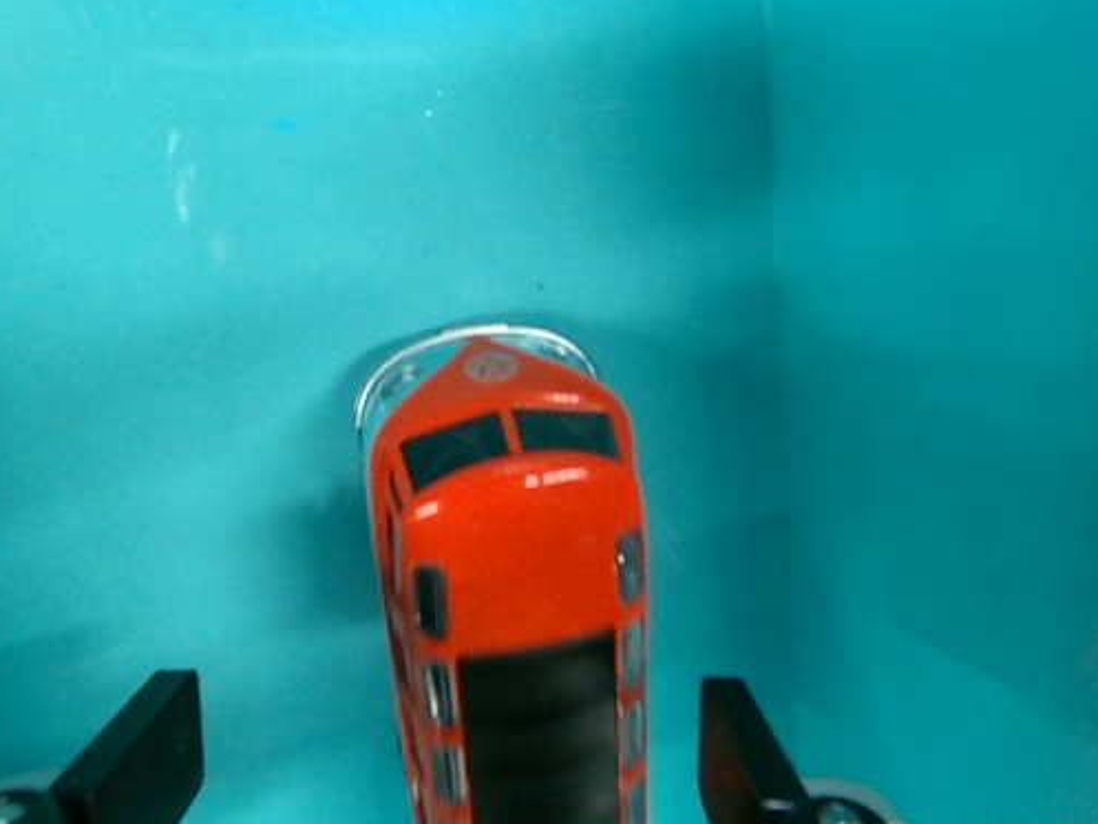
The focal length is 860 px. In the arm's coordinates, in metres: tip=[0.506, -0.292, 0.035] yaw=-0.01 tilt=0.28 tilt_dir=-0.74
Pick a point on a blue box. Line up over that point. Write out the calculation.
Blue box: pixel (953, 297)
Spot straight below the gripper: (457, 696)
Gap right in the image ≈ 0.086 m
Gap up in the image ≈ 0.076 m
Image right, in the arm's axes = (cos(yaw), sin(yaw)) = (cos(-0.01), sin(-0.01)) = (1.000, -0.010)
Image up, in the arm's axes = (-sin(yaw), cos(yaw)) = (0.010, 1.000)
Move = gap right · image right + gap up · image up = 0.086 · (1.000, -0.010) + 0.076 · (0.010, 1.000) = (0.087, 0.075) m
Goal = tip + move = (0.506, -0.292) + (0.087, 0.075) = (0.593, -0.217) m
Length of the move = √(0.087² + 0.075²) = 0.115 m
Lined up before the move (within 0.02 m)? 0.115 ≥ 0.02, so no
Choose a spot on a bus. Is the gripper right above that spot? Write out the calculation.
Bus: pixel (515, 626)
Spot straight below the gripper: (457, 696)
Gap right in the image ≈ 0.007 m
Gap up in the image ≈ 0.030 m
Image right, in the arm's axes = (cos(yaw), sin(yaw)) = (cos(-0.01), sin(-0.01)) = (1.000, -0.010)
Image up, in the arm's axes = (-sin(yaw), cos(yaw)) = (0.010, 1.000)
Move = gap right · image right + gap up · image up = 0.007 · (1.000, -0.010) + 0.030 · (0.010, 1.000) = (0.007, 0.030) m
Goal = tip + move = (0.506, -0.292) + (0.007, 0.030) = (0.513, -0.262) m
Length of the move = √(0.007² + 0.030²) = 0.031 m
Lined up (within 0.02 m)? 0.031 ≥ 0.02, so no
